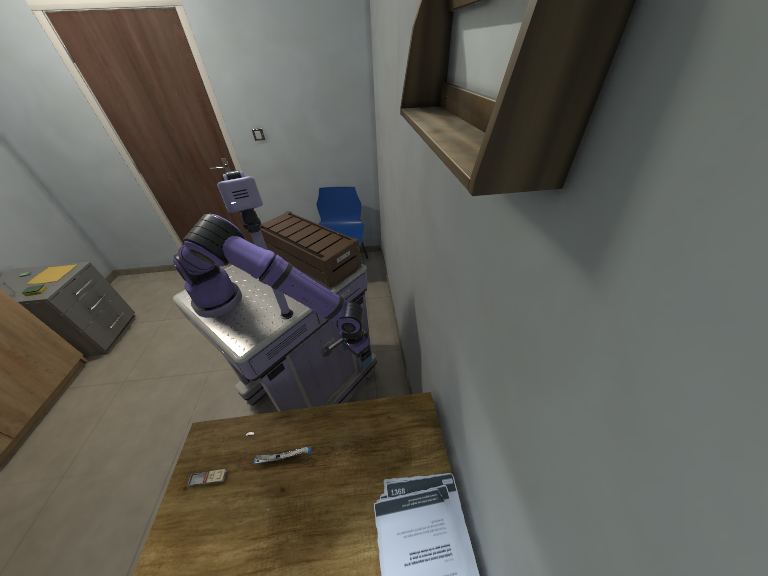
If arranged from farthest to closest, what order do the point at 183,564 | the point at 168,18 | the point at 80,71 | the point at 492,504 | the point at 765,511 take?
the point at 80,71 → the point at 168,18 → the point at 183,564 → the point at 492,504 → the point at 765,511

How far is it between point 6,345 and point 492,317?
272.4 cm

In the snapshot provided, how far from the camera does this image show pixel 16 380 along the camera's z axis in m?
1.694

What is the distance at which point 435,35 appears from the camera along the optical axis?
0.564m

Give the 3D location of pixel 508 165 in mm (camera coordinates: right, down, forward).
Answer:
(125, -123, 281)

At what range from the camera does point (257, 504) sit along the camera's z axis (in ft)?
2.719

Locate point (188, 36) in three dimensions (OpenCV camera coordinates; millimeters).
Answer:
(-1318, -1696, 1881)

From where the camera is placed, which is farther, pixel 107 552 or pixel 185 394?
pixel 185 394

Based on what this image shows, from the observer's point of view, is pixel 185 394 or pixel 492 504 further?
pixel 185 394

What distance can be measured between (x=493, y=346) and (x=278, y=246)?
1.152 m

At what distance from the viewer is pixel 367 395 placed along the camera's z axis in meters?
1.868

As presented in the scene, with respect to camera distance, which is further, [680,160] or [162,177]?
[162,177]

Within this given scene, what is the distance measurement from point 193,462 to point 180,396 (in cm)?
126.2

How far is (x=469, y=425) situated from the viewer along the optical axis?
2.318 feet

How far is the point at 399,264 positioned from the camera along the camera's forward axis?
5.733ft

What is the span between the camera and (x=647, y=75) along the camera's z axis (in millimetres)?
208

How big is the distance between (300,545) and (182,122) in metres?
2.818

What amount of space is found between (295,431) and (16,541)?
66.87 inches

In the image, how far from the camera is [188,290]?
3.532ft

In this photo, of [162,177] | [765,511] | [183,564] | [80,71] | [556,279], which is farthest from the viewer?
[162,177]

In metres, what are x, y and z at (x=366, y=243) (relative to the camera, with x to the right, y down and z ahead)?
(-0.194, -0.494, 3.094)

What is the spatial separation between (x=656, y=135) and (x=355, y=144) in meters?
2.538

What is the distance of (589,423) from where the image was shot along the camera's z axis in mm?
302
